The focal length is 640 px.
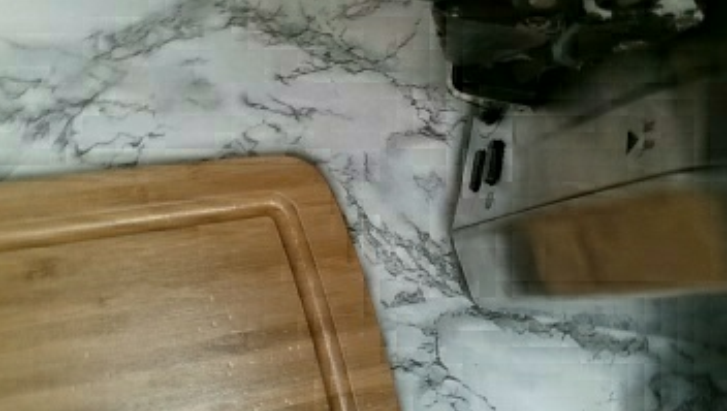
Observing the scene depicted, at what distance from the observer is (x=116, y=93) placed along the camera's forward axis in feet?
0.852

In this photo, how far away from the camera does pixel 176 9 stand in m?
0.268

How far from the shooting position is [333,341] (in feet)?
0.799

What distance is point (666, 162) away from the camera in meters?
0.128

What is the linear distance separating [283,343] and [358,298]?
1.27 inches

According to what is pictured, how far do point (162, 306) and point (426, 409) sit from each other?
0.370 feet

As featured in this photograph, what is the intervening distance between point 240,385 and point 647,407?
17.7 cm

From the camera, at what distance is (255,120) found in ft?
0.878

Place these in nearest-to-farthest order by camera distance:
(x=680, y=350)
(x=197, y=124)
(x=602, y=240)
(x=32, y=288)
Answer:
(x=602, y=240), (x=32, y=288), (x=197, y=124), (x=680, y=350)

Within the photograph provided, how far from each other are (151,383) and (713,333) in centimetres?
24.2

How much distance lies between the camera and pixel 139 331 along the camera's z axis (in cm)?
23.2

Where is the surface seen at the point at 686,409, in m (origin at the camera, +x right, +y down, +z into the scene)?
(0.145, 0.092, 0.281)

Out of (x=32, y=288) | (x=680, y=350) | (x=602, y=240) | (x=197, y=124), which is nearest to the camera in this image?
(x=602, y=240)

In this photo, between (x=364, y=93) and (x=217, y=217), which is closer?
(x=217, y=217)

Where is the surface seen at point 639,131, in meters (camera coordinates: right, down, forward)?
(0.060, -0.016, 0.136)

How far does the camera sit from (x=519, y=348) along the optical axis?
0.896ft

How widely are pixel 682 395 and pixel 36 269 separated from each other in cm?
27.0

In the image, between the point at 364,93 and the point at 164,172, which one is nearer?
the point at 164,172

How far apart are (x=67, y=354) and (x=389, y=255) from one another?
124mm

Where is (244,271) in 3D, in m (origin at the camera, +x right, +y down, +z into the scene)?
(-0.044, 0.025, 0.242)

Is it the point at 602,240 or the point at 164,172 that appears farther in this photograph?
the point at 164,172

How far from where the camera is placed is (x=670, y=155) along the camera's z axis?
0.128 meters

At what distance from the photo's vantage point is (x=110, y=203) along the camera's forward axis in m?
0.237
